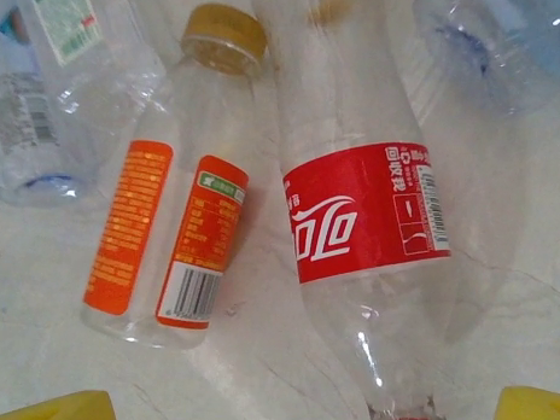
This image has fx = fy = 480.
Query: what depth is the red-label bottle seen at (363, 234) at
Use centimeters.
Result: Maybe 16.9 centimeters.
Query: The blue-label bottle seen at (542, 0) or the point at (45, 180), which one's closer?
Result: The blue-label bottle seen at (542, 0) is closest.
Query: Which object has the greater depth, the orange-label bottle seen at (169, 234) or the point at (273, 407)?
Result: The point at (273, 407), by depth.
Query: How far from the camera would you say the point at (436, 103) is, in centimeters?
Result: Somewhere near 23.0 centimeters.
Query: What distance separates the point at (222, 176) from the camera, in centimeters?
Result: Looks like 21.2 centimeters.
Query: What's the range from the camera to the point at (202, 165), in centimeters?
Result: It's 20.7 centimeters away.
